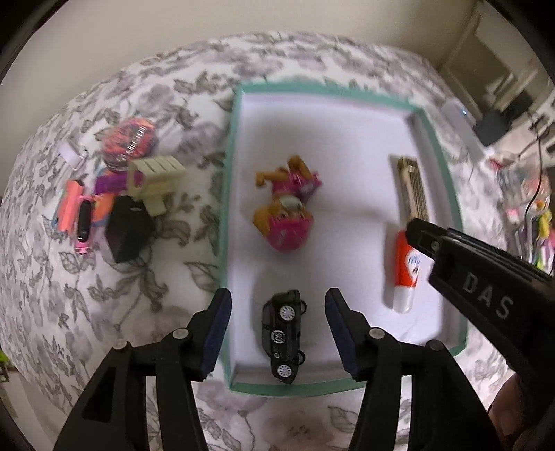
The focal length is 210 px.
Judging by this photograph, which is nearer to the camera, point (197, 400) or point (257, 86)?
point (197, 400)

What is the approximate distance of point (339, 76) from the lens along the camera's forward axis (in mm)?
231

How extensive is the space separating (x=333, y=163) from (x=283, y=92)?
0.102 m

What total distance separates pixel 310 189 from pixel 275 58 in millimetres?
247

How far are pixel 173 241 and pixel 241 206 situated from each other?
7.2 cm

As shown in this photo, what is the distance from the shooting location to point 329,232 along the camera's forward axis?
181 mm

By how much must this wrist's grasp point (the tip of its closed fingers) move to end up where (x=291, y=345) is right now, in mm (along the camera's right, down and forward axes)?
(10, 39, 4)

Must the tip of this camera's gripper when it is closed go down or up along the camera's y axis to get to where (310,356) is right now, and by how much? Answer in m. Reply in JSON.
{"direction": "down", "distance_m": 0.065}

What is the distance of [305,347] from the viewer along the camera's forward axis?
0.161 meters

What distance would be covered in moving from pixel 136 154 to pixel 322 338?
0.250 metres

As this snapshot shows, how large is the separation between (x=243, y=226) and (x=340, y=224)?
85mm

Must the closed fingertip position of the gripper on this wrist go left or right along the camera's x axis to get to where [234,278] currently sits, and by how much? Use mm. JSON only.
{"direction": "left", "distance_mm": 35}

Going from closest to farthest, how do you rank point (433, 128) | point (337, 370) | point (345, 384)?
point (345, 384)
point (337, 370)
point (433, 128)

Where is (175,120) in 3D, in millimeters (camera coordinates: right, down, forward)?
(-124, -144, 211)

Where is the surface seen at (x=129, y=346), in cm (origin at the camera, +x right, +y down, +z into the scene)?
(-5.9, 4.3, 6.2)

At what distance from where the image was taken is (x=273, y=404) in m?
0.149

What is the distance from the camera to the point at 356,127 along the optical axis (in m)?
0.207

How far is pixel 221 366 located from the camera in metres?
0.158

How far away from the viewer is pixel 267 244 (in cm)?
17.9

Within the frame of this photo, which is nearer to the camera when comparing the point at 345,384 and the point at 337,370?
the point at 345,384

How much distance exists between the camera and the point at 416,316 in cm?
16.5

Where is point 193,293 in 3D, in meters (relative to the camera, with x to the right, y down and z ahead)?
(-0.072, 0.048, 0.172)

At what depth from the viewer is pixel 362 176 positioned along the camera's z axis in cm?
19.3

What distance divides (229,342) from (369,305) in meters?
0.122

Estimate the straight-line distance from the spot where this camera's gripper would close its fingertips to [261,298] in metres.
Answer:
0.044

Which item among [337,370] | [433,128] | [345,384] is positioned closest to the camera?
[345,384]
